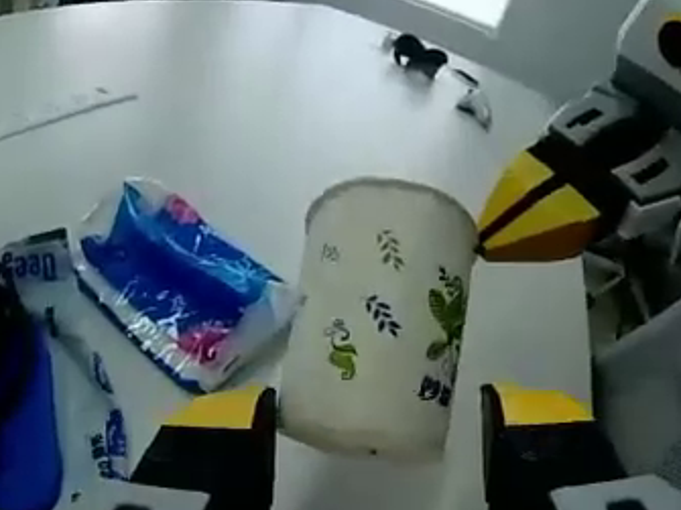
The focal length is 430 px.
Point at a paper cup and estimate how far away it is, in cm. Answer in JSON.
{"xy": [370, 366], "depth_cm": 11.0}
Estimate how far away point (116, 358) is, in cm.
19.5
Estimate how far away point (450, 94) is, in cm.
97.1
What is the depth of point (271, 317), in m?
0.23
